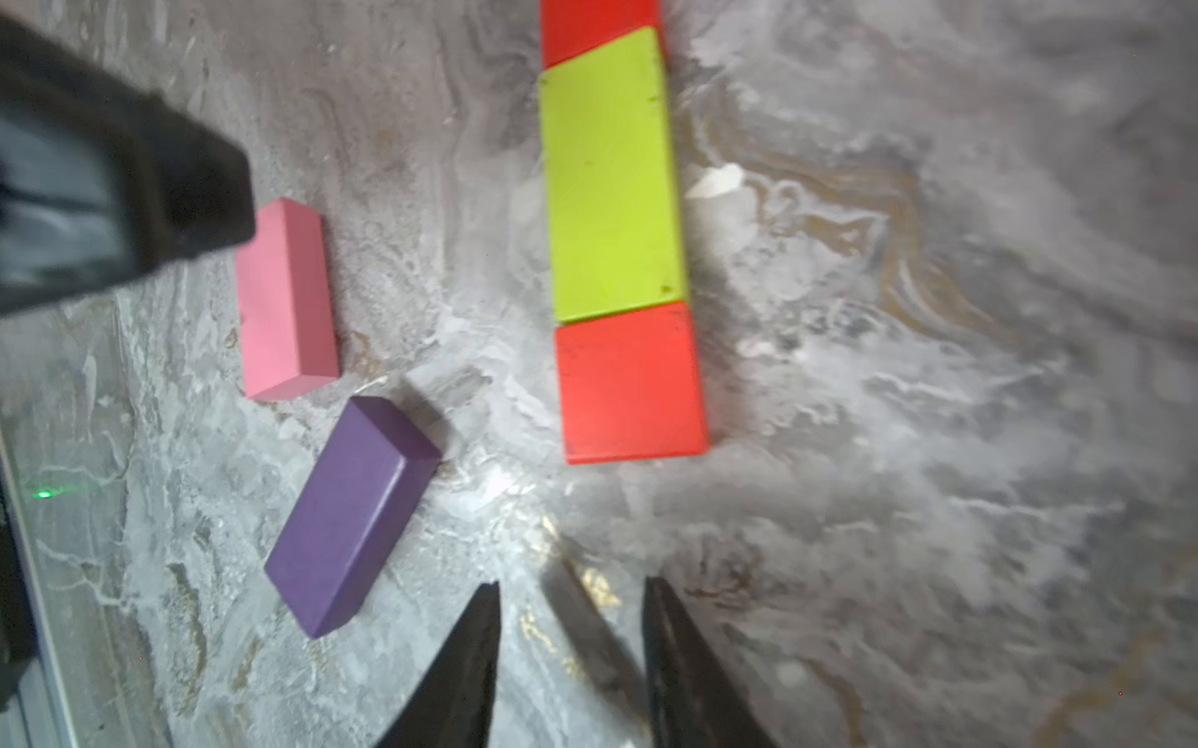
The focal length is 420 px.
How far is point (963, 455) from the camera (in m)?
0.08
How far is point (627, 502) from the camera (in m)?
0.10
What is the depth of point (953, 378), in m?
0.08
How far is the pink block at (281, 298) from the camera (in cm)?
14.3
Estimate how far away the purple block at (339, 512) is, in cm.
12.3
